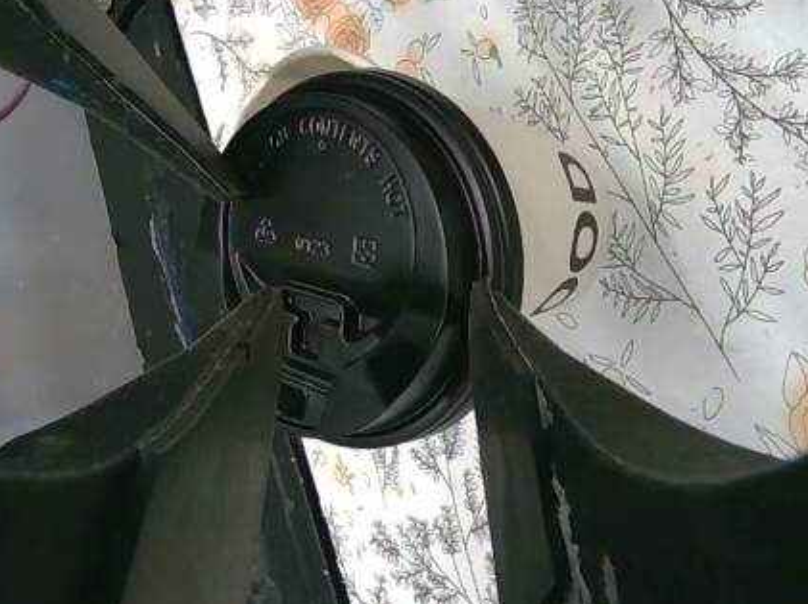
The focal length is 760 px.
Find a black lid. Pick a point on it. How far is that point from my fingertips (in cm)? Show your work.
Where the fingertips would meet: at (375, 306), depth: about 14.9 cm
Black lid: at (375, 215), depth: about 16.3 cm
Ahead = object depth - fingertip depth = 16.3 - 14.9 = 1.4 cm
Right of the fingertips: about 0.0 cm
Down from the fingertips: about -1.8 cm
Total distance = sqrt(ahead^2 + right^2 + down^2) = sqrt(1.4^2 + 0.0^2 + (-1.8)^2) = 2.3 cm
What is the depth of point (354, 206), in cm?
16.6
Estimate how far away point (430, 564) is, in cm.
30.7
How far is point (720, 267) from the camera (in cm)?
22.9
